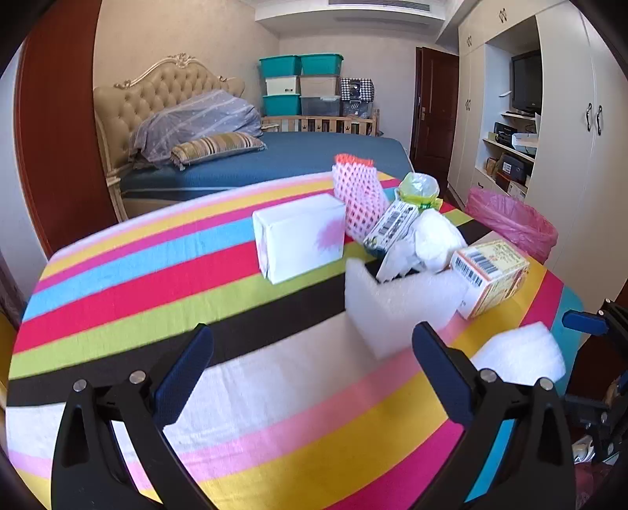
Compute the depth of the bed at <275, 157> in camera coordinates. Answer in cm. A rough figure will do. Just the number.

122

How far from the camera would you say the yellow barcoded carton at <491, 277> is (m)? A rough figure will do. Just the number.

0.17

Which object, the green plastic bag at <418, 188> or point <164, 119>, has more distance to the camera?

point <164, 119>

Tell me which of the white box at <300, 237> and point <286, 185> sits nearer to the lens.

white box at <300, 237>

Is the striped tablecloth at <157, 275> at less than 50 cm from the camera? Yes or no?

Yes.

